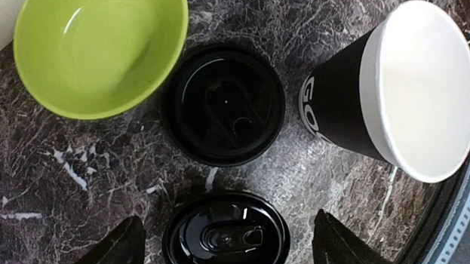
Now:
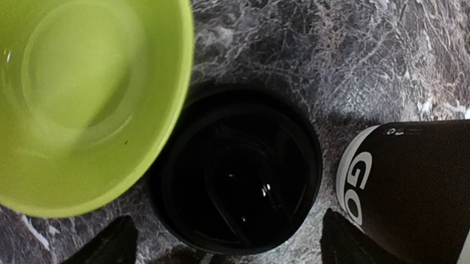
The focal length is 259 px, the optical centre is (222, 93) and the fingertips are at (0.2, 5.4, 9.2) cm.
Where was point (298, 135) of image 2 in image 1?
[260, 68]
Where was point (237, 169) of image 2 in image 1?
[223, 93]
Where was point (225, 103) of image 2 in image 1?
[211, 53]
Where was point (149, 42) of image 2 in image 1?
[160, 22]
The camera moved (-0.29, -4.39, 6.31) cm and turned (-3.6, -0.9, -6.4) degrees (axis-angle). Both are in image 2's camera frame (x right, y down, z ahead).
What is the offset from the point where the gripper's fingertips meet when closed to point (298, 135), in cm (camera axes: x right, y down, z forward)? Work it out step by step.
In image 1: (260, 68)
Lens distortion: small
Corrected for the turn = (260, 68) rotated by (3.6, 0.9, 6.4) degrees = (268, 56)
Parallax in y = 56 − 135 = -79 px
Pixels from centre = 56 − 93 = -37 px
Depth = (focal length × move down − pixels from centre × move ahead) / parallax = (259 × (-4.39) − (-37) × 6.31) / (-79) = (-1137.01 − (-233.47)) / (-79) = -903.54 / (-79) = 11.4 cm
Right of the camera = (x − centre x) × depth / focal length = (298 − 222) × 11.4 / 259 = 3.3 cm
Down from the camera = (y − centre y) × depth / focal length = (135 − 93) × 11.4 / 259 = 1.8 cm
From the fingertips = (right, down, depth) − fingertips = (3.3, 1.8, 11.4) − (0.2, 5.4, 9.2) = (3.1, -3.6, 2.2) cm
Between the fingers? no
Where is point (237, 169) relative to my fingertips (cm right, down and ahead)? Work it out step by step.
In image 1: (223, 93)
Lens distortion: small
Corrected for the turn = (223, 93) rotated by (3.6, 0.9, 6.4) degrees = (228, 77)
Parallax in y = 77 − 169 = -92 px
Pixels from centre = 77 − 93 = -16 px
Depth = (focal length × move down − pixels from centre × move ahead) / parallax = (259 × (-4.39) − (-16) × 6.31) / (-92) = (-1137.01 − (-100.96)) / (-92) = -1036.05 / (-92) = 11.3 cm
Right of the camera = (x − centre x) × depth / focal length = (237 − 222) × 11.3 / 259 = 0.7 cm
Down from the camera = (y − centre y) × depth / focal length = (169 − 93) × 11.3 / 259 = 3.3 cm
From the fingertips = (right, down, depth) − fingertips = (0.7, 3.3, 11.3) − (0.2, 5.4, 9.2) = (0.5, -2.1, 2.1) cm
Between the fingers? no
